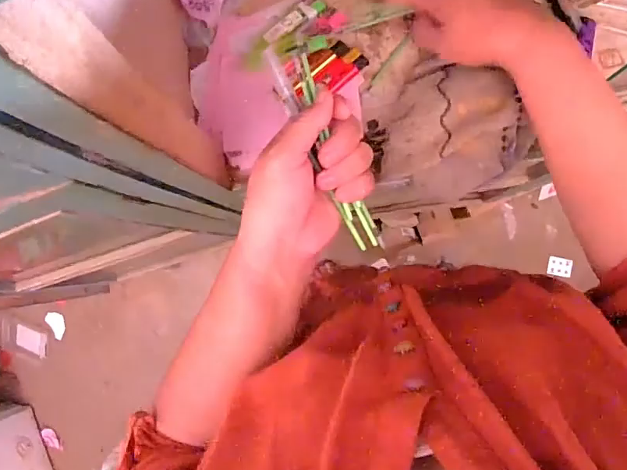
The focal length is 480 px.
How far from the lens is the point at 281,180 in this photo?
0.347m

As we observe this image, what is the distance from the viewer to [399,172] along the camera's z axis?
0.422 m

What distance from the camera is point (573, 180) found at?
1.051 ft

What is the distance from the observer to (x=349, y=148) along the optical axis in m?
0.356

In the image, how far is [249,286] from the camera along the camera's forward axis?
14.07 inches

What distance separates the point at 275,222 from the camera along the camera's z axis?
351 millimetres

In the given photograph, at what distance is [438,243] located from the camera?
45.59 inches

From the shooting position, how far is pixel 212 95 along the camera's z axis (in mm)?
438

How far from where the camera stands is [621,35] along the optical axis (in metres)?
0.404
